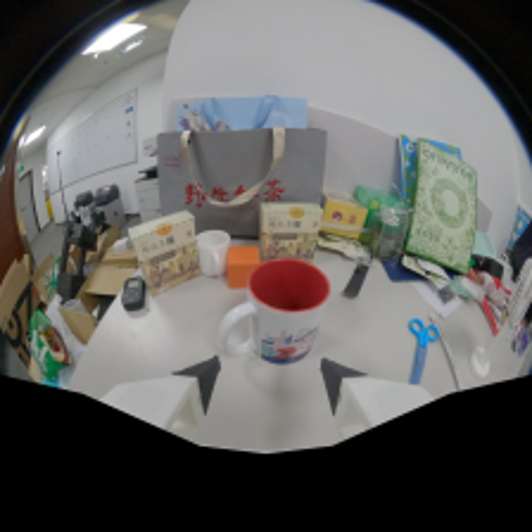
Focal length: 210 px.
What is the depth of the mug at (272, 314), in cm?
23.5
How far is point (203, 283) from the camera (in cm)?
33.2
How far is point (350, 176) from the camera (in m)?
0.43
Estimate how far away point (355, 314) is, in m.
0.28
